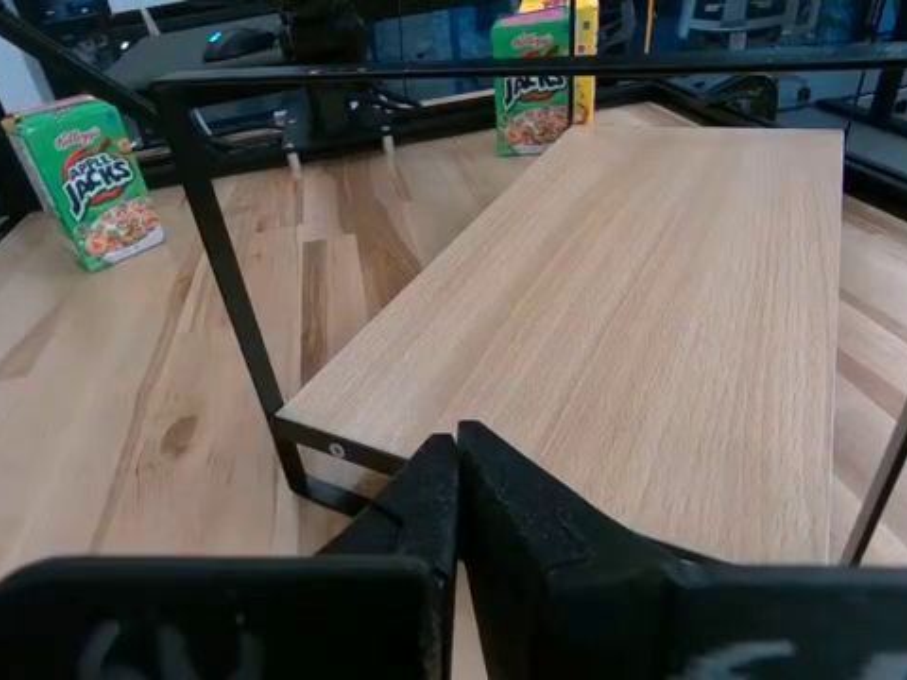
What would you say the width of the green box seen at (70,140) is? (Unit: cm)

Roughly 8.3 cm

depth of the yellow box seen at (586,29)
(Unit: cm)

Roughly 51.3 cm

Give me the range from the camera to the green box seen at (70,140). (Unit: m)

Roughly 0.485 m

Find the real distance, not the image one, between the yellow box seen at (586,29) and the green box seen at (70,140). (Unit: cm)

Roughly 43.3 cm

